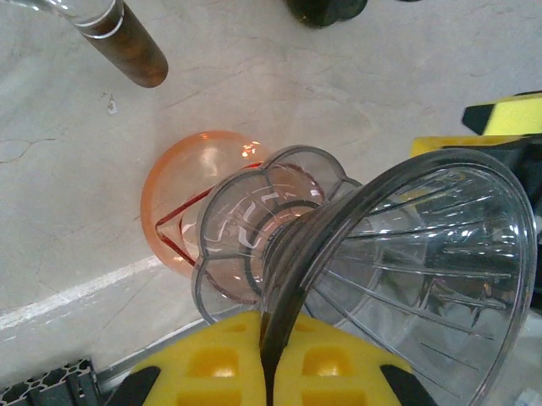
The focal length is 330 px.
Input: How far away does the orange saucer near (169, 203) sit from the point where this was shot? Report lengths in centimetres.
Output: about 22.6 cm
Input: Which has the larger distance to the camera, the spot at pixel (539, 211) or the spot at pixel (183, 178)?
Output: the spot at pixel (183, 178)
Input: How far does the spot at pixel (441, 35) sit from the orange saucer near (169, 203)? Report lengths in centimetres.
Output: about 30.3 cm
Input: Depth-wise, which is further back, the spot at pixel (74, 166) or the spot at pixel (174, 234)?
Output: the spot at pixel (174, 234)
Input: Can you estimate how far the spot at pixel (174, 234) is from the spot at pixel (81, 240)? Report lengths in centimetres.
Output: about 5.7 cm
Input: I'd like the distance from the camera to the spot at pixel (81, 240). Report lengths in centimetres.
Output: about 20.6 cm
